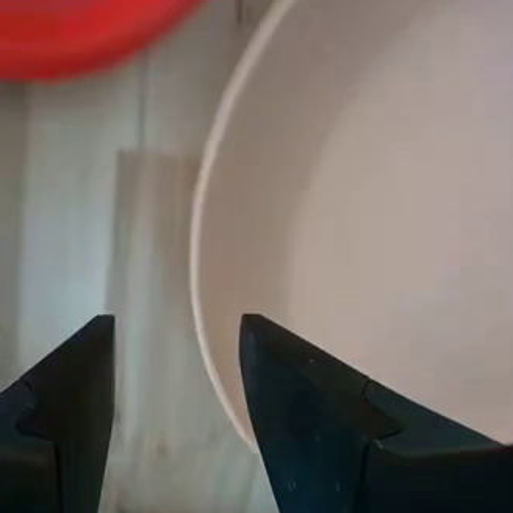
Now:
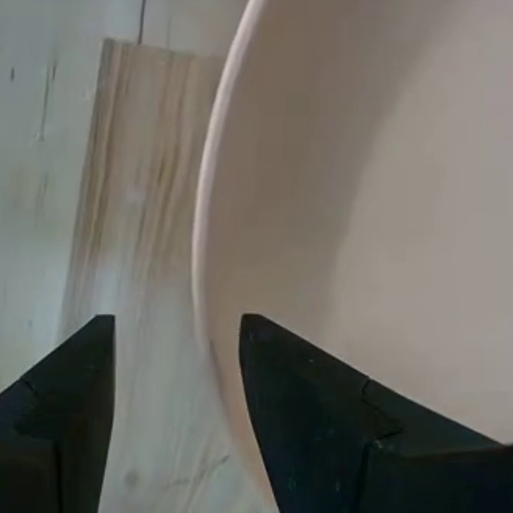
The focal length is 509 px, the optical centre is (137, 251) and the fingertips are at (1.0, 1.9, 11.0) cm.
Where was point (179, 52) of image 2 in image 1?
[167, 155]
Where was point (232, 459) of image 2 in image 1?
[235, 426]
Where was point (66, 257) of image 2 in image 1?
[103, 294]
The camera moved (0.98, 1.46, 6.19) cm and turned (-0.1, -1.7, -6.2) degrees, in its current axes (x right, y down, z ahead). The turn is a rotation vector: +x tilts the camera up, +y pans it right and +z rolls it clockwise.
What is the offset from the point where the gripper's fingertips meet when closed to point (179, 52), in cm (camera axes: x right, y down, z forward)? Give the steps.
In image 1: (167, 155)
Lens distortion: small
Corrected for the turn = (167, 155) rotated by (0.1, 1.7, 6.2) degrees = (192, 158)
Shift in y = 158 - 52 = 106 px
Pixels from centre = 158 - 251 = -93 px
Depth = (focal length * move down - pixels from centre * move ahead) / shift = (509 * 1.46 - (-93) * 6.19) / 106 = (743.14 - (-575.67)) / 106 = 1318.81 / 106 = 12.4 cm
Right of the camera = (x - centre x) * depth / focal length = (179 - 137) * 12.4 / 509 = 1.0 cm
Down from the camera = (y - centre y) * depth / focal length = (52 - 251) * 12.4 / 509 = -4.8 cm
Offset = (right, down, depth) - fingertips = (1.0, -4.8, 12.4) - (1.0, 1.9, 11.0) = (0.0, -6.7, 1.4) cm
Would the fingertips close on that exact spot? no
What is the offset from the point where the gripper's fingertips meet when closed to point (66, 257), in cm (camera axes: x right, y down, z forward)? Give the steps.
In image 1: (103, 294)
Lens distortion: small
Corrected for the turn = (103, 294) rotated by (0.1, 1.7, 6.2) degrees = (114, 290)
Shift in x = 114 - 66 = 48 px
Pixels from centre = 114 - 137 = -23 px
Depth = (focal length * move right - pixels from centre * move ahead) / shift = (509 * 0.98 - (-23) * 6.19) / 48 = (498.82 - (-142.37)) / 48 = 641.19 / 48 = 13.4 cm
Right of the camera = (x - centre x) * depth / focal length = (66 - 137) * 13.4 / 509 = -1.9 cm
Down from the camera = (y - centre y) * depth / focal length = (257 - 251) * 13.4 / 509 = 0.2 cm
Offset = (right, down, depth) - fingertips = (-1.9, 0.2, 13.4) - (1.0, 1.9, 11.0) = (-2.9, -1.7, 2.4) cm
Would the fingertips close on that exact spot? no
